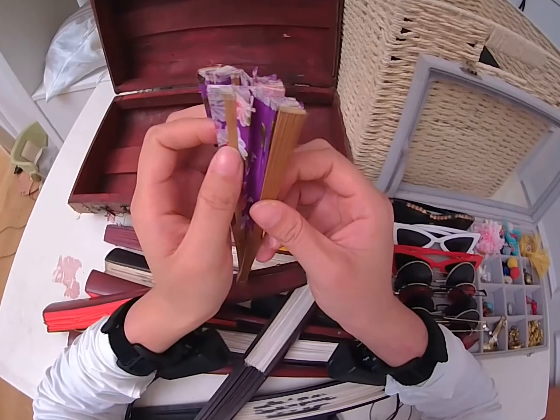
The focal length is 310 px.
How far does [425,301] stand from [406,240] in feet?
0.259

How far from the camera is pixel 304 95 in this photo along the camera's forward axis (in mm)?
453

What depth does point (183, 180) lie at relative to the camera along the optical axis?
16.0 centimetres

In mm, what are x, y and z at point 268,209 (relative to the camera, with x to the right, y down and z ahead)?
(-6, 0, 154)

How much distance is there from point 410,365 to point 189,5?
0.543 m

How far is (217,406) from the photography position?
24.6 cm

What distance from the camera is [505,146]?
1.095 ft

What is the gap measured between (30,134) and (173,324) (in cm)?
147.8

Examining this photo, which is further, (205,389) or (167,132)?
(205,389)

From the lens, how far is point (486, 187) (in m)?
0.431

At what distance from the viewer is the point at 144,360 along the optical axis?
0.601 ft

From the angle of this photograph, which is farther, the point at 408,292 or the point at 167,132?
the point at 408,292

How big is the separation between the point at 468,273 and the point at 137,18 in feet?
2.097

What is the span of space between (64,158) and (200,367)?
455 millimetres

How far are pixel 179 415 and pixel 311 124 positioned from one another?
45.9cm

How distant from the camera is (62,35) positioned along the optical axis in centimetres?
51.6

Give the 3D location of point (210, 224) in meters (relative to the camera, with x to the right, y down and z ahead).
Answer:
(-0.033, 0.007, 0.140)

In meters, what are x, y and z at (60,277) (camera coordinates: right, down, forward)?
(-0.306, 0.094, 0.339)

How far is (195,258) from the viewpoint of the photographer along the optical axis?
0.141 metres

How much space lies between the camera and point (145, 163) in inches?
5.24
